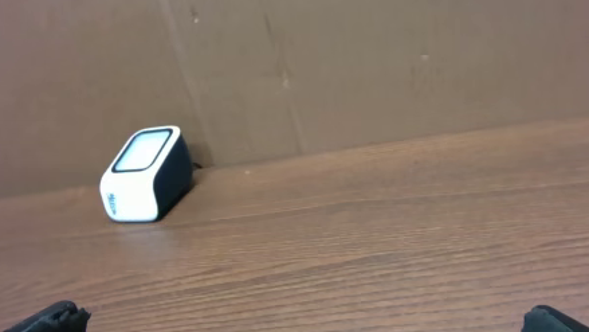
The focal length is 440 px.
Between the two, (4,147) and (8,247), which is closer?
(8,247)

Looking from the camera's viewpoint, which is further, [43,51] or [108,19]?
[43,51]

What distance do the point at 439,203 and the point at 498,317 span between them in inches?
6.33

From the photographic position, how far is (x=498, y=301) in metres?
0.316

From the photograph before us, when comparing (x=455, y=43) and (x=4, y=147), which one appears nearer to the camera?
(x=455, y=43)

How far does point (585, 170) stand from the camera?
1.431 feet

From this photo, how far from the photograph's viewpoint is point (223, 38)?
60.7 cm

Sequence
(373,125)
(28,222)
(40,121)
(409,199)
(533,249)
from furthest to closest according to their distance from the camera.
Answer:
(40,121)
(28,222)
(373,125)
(409,199)
(533,249)

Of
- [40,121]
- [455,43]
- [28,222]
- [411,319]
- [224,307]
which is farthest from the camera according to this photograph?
[40,121]

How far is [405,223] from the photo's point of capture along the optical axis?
435mm

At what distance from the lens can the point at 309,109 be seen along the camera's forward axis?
62.5cm

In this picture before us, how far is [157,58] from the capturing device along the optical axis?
643 millimetres

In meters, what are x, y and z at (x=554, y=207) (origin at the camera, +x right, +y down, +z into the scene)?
(0.245, 0.039, 0.396)

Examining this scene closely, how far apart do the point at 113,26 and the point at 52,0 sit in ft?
0.315

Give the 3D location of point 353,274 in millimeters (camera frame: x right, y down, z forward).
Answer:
(53, 97, 386)

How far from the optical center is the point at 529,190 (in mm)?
430

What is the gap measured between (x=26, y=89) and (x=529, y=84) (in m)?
0.759

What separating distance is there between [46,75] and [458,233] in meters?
0.655

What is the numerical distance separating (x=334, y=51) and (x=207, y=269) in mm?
322

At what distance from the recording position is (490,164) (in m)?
0.493

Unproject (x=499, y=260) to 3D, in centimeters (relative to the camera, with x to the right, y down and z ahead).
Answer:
(17.2, 7.8, 35.4)

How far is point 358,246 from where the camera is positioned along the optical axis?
42.0 cm

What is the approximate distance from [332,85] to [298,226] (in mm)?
220
